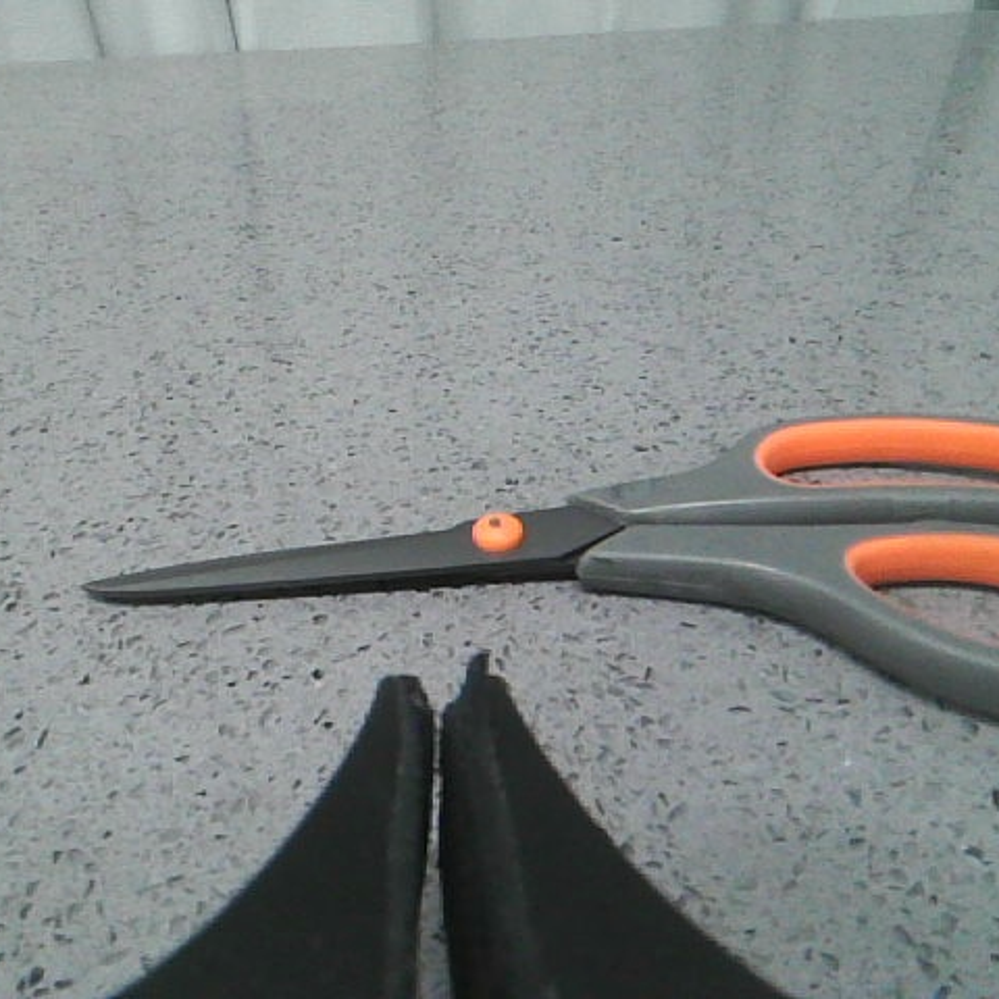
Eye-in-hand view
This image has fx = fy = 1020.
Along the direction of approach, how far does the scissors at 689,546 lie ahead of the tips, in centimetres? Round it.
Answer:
Something like 8 cm.
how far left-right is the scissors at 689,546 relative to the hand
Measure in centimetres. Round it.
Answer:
About 5 cm to the right.
